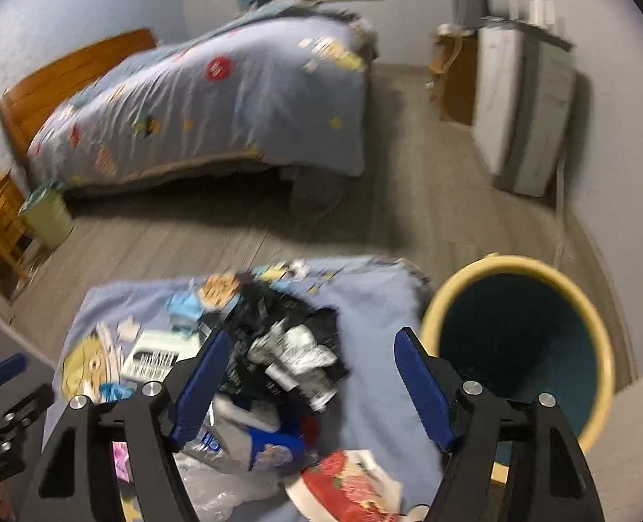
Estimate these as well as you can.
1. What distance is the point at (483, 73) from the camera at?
74.4 centimeters
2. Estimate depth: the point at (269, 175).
97.4 centimeters
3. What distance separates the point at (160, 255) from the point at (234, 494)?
76.1 centimeters
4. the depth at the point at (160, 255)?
75.2 centimeters
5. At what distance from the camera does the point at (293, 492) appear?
16.6 centimeters
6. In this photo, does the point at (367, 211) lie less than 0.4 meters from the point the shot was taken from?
No
